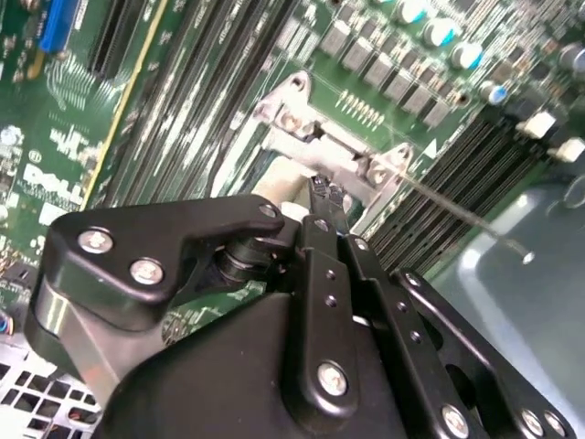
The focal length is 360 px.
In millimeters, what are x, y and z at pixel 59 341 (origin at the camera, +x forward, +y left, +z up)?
(74, 48, -26)

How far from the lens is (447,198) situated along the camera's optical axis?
172 mm

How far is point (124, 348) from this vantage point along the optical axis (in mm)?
65

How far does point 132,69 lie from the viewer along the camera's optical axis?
14.1 cm

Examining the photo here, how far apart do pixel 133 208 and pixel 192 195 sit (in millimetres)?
85

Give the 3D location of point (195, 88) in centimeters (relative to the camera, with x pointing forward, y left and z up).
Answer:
(14.4, 3.8, 5.1)

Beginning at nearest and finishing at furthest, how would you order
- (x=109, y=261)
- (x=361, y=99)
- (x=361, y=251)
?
(x=109, y=261) < (x=361, y=251) < (x=361, y=99)

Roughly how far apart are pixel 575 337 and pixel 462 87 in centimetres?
10.4

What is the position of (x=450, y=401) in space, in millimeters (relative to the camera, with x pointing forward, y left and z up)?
(71, -32, -37)

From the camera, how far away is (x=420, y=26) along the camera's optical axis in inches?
5.33

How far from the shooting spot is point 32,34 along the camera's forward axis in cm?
12.0

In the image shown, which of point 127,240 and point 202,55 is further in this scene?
point 202,55

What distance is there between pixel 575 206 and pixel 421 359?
0.120 metres

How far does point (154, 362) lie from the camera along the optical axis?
6.0cm

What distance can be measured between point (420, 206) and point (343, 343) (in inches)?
4.65

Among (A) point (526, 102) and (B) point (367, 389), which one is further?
(A) point (526, 102)

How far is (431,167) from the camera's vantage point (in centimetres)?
16.6

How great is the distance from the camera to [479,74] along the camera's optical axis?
0.476 ft

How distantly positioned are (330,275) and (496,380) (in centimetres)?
5.0

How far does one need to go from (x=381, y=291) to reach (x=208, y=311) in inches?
5.34

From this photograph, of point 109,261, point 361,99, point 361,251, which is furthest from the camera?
point 361,99

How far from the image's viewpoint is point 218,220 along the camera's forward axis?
0.098 meters

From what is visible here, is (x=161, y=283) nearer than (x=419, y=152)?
Yes
